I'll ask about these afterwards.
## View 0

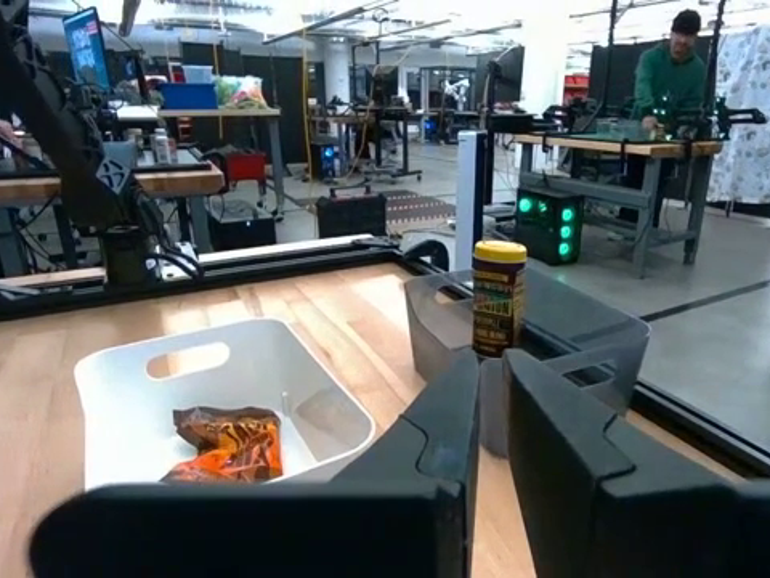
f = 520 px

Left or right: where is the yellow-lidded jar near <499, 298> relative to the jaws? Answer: right
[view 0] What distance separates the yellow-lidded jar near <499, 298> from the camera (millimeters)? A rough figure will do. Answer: 512
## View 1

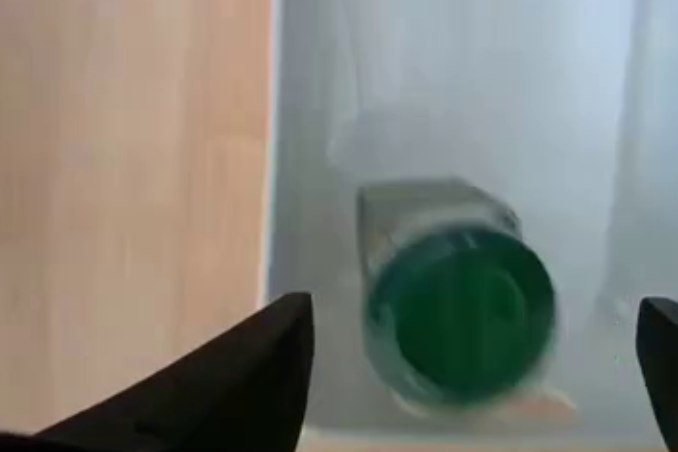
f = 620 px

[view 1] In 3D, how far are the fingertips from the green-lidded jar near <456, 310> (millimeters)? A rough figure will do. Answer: 28
